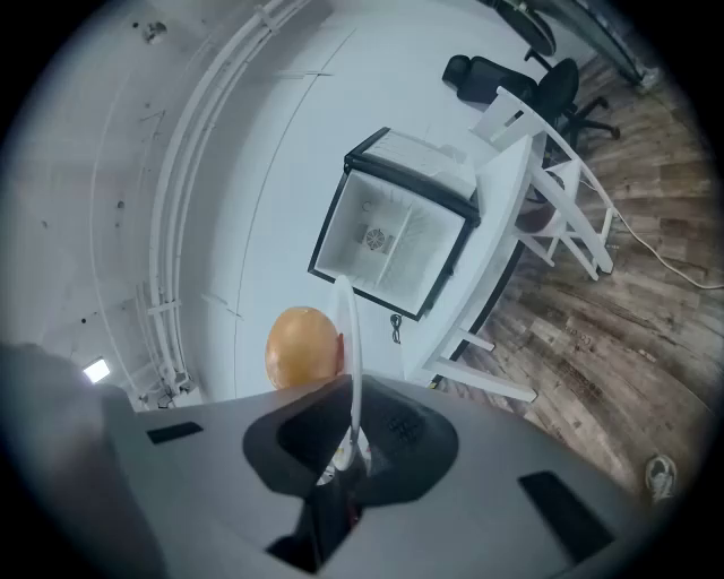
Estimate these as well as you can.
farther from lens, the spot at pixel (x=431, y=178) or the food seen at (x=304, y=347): spot at pixel (x=431, y=178)
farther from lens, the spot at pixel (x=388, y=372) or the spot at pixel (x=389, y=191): spot at pixel (x=388, y=372)
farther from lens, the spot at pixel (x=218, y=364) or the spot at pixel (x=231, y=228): spot at pixel (x=218, y=364)
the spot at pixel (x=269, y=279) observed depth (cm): 141
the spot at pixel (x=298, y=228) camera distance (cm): 126
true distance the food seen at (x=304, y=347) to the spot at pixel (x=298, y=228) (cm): 133
